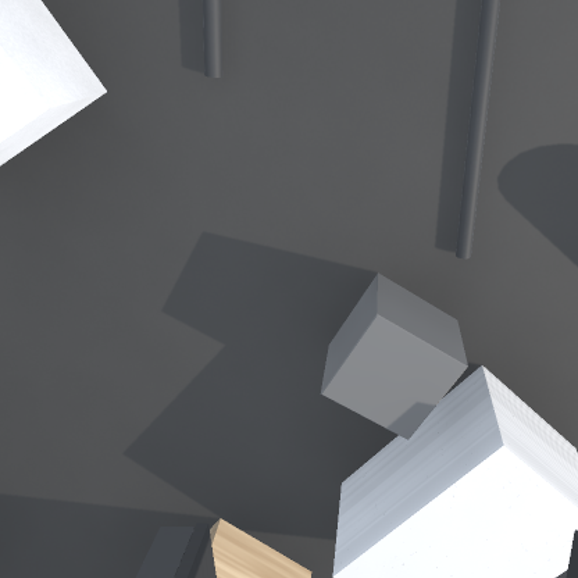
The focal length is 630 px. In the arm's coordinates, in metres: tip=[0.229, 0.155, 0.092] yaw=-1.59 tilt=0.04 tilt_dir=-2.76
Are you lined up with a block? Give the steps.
Block: pixel (464, 513)
Going straight down, the gripper lands at: (389, 402)
Gap right in the image ≈ 0.022 m
Gap up in the image ≈ -0.029 m
Image right, in the arm's axes = (cos(yaw), sin(yaw)) = (cos(-1.59), sin(-1.59)) = (-0.019, -1.000)
Image up, in the arm's axes = (-sin(yaw), cos(yaw)) = (1.000, -0.019)
Move = gap right · image right + gap up · image up = 0.022 · (-0.019, -1.000) + (-0.029) · (1.000, -0.019) = (-0.029, -0.021) m
New position = tip + move = (0.229, 0.155) + (-0.029, -0.021) = (0.200, 0.134) m
Distance to move = √((-0.029)² + (-0.021)²) = 0.036 m
Lined up (within 0.02 m)? 0.036 ≥ 0.02, so no
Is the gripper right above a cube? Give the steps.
Cube: pixel (393, 357)
Going straight down, the gripper lands at: (389, 402)
Gap right in the image ≈ 0.002 m
Gap up in the image ≈ 0.014 m
Image right, in the arm's axes = (cos(yaw), sin(yaw)) = (cos(-1.59), sin(-1.59)) = (-0.019, -1.000)
Image up, in the arm's axes = (-sin(yaw), cos(yaw)) = (1.000, -0.019)
Move = gap right · image right + gap up · image up = 0.002 · (-0.019, -1.000) + 0.014 · (1.000, -0.019) = (0.014, -0.002) m
New position = tip + move = (0.229, 0.155) + (0.014, -0.002) = (0.243, 0.153) m
Distance to move = √(0.014² + (-0.002)²) = 0.014 m
Lined up (within 0.02 m)? 0.014 < 0.02, so yes
